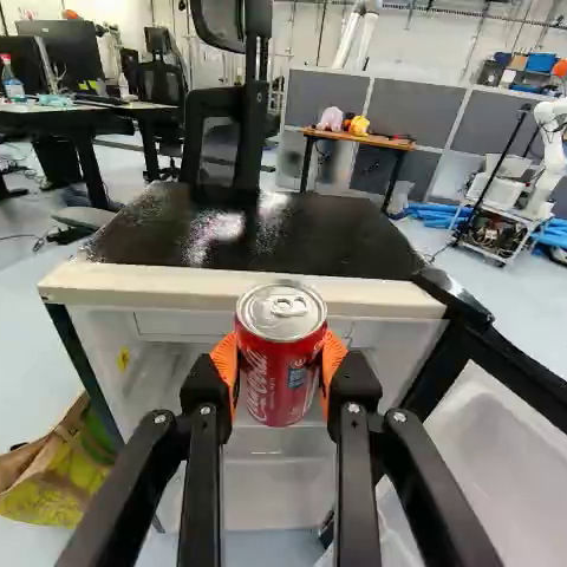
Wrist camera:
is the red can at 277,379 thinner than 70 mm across Yes.
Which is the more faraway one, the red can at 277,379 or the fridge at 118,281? The fridge.
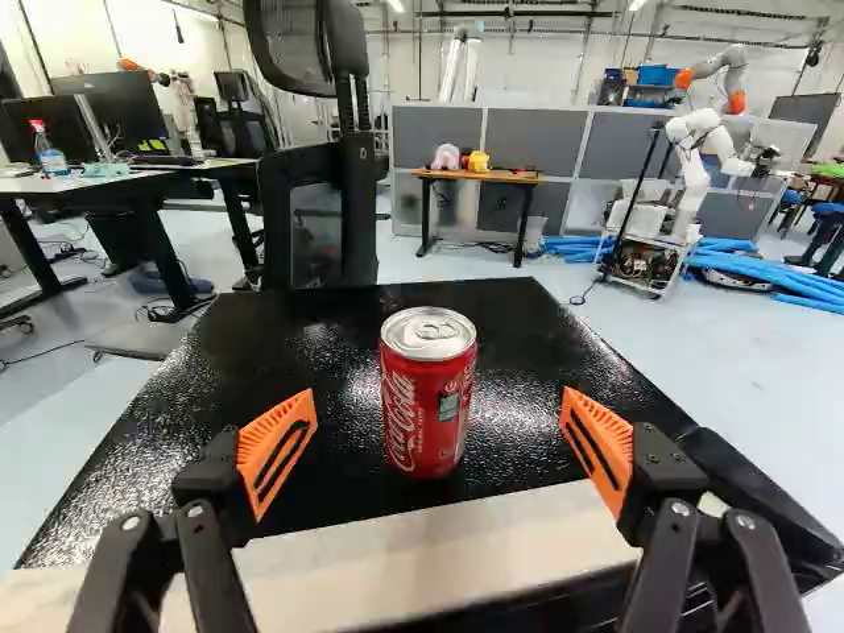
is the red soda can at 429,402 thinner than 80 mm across Yes.
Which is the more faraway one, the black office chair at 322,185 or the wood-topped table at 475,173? The wood-topped table.
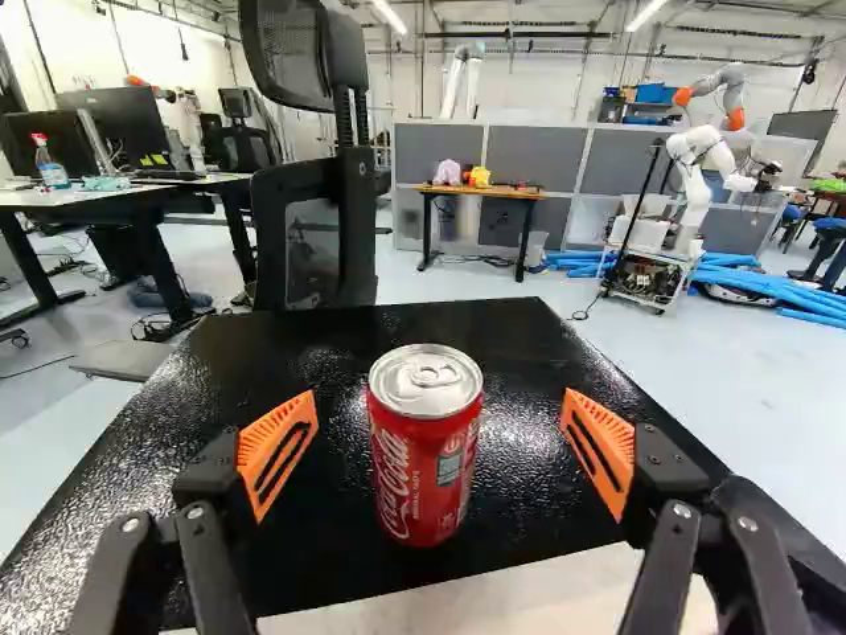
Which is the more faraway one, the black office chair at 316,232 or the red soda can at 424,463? The black office chair.
